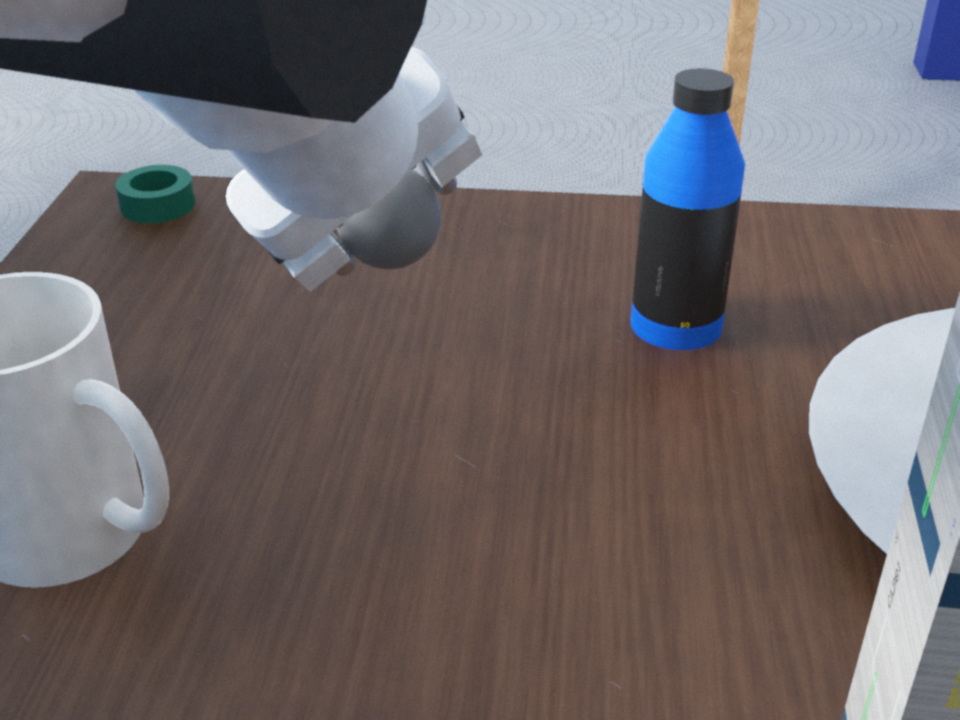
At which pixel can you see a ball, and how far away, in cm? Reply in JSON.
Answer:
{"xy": [395, 225], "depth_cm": 45.3}

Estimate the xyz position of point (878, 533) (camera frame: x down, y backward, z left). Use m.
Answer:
(0.076, -0.509, -0.174)

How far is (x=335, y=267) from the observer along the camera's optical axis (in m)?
0.444

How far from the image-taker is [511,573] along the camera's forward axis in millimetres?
520

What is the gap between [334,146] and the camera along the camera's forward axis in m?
0.340

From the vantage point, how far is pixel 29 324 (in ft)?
1.715

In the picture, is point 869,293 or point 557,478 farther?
point 869,293

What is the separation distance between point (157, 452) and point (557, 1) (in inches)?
123.60

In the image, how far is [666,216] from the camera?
619 millimetres

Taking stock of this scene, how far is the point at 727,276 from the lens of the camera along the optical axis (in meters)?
0.648

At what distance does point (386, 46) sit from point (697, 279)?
392 mm

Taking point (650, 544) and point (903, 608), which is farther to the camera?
point (650, 544)

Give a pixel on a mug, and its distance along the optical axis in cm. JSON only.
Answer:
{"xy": [67, 438], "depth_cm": 47.9}

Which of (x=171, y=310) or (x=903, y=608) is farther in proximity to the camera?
(x=171, y=310)

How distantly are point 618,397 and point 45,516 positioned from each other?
29.3 centimetres

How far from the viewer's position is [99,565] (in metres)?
0.520

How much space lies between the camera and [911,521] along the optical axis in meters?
0.374

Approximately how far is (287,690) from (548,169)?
2114mm

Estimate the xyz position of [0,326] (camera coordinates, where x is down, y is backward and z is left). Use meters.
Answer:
(-0.015, -0.519, 0.213)
